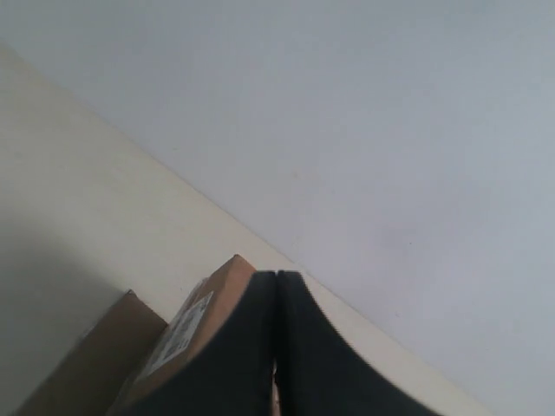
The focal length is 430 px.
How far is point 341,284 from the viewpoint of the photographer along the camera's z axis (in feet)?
2.513

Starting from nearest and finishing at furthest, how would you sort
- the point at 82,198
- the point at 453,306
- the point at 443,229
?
1. the point at 82,198
2. the point at 443,229
3. the point at 453,306

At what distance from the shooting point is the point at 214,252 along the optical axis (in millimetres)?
588

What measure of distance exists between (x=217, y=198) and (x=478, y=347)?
57.0cm

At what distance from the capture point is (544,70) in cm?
61.0

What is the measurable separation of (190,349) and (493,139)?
22.53 inches

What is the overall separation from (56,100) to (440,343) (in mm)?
775

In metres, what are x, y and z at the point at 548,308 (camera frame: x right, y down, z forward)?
(0.491, 0.215, 0.777)

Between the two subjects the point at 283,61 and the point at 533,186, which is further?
the point at 533,186

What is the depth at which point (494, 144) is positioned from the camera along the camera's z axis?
655mm

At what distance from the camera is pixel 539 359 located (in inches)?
32.49

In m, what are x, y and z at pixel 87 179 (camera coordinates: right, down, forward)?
(-0.224, -0.010, 0.511)

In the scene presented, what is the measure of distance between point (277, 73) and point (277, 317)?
55.9cm

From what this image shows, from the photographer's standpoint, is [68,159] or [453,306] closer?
[68,159]

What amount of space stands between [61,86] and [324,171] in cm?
41.4

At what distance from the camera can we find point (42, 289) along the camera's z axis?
0.354 meters

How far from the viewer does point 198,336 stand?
10.88 inches

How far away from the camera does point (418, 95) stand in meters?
0.627

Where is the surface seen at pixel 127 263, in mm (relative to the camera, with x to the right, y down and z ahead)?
(-156, 78, 449)

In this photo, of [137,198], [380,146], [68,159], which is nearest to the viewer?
[68,159]

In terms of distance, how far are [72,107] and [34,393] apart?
0.437 meters

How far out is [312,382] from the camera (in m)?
0.067

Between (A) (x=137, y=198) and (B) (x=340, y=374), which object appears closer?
(B) (x=340, y=374)
